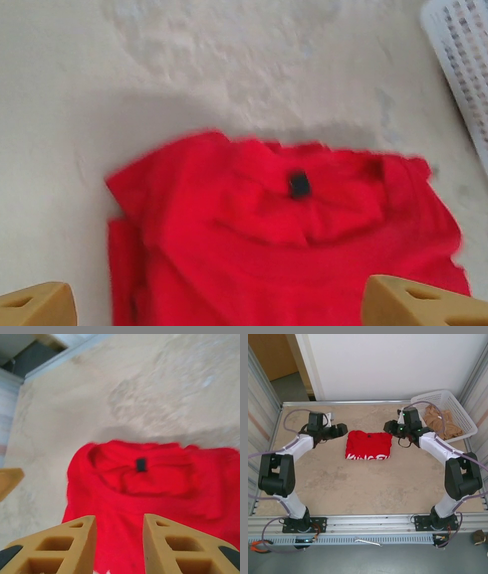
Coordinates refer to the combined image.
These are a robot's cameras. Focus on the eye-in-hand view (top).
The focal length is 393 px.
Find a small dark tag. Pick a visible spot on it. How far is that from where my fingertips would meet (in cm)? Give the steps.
Where the fingertips would meet: at (215, 295), depth ≈ 9.4 cm
Small dark tag: at (297, 183), depth ≈ 25.2 cm
Forward = object depth - fingertip depth = 25.2 - 9.4 = 15.8 cm
Right of the fingertips ≈ 5.4 cm
Down from the fingertips ≈ -1.4 cm
Straight-line distance = sqrt(forward^2 + right^2 + down^2) = sqrt(15.8^2 + 5.4^2 + (-1.4)^2) = 16.8 cm
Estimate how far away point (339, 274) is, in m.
0.227
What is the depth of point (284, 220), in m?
0.223
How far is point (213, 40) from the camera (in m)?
0.278
